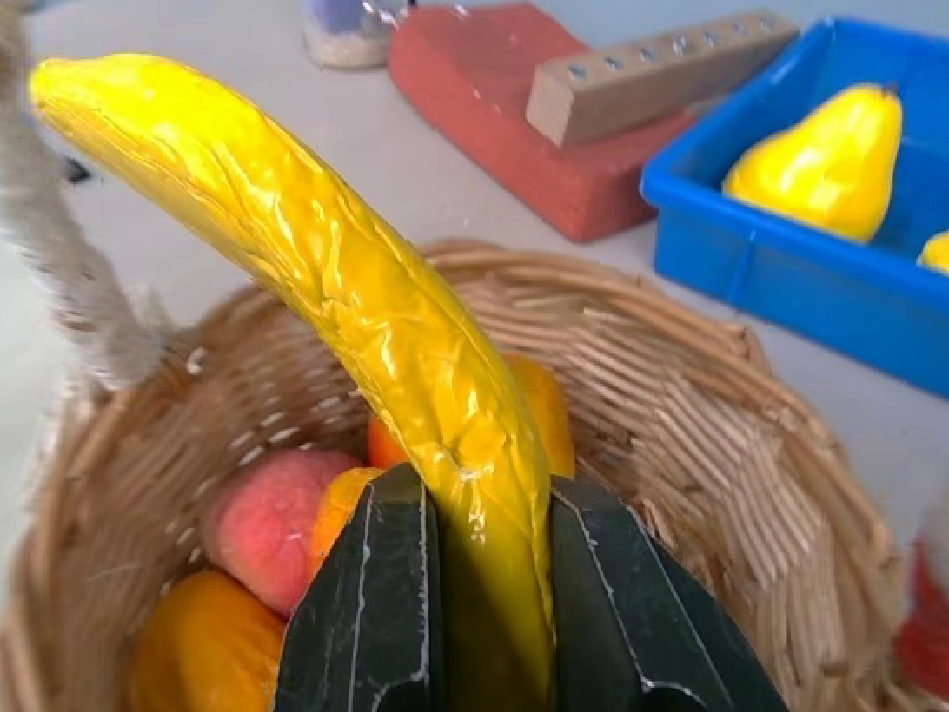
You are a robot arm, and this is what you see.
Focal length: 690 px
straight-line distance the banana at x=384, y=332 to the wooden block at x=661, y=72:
38 centimetres.
